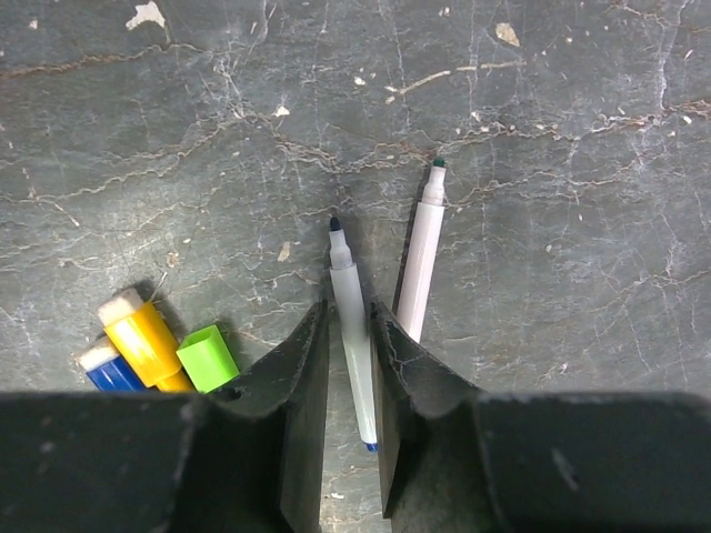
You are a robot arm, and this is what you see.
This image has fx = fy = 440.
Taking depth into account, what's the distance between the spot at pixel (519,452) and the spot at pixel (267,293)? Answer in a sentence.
It's about 124 millimeters.

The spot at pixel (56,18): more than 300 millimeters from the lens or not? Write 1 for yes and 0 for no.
0

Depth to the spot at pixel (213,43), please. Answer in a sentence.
It's roughly 129 millimeters from the lens.

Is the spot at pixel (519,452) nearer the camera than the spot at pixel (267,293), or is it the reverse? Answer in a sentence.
The spot at pixel (519,452) is closer to the camera.

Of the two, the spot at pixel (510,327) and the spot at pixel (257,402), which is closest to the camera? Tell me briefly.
The spot at pixel (257,402), by the look of it.

